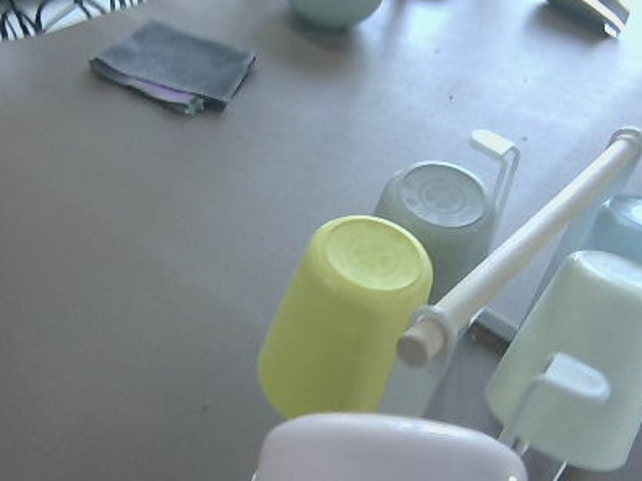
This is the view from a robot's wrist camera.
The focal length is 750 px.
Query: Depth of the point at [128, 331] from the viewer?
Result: 46.4 cm
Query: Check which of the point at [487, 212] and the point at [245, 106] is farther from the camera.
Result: The point at [245, 106]
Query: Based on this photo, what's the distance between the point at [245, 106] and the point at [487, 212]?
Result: 34.9 cm
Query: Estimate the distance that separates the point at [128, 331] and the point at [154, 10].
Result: 43.7 cm
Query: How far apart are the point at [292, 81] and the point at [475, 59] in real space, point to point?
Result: 23.4 cm
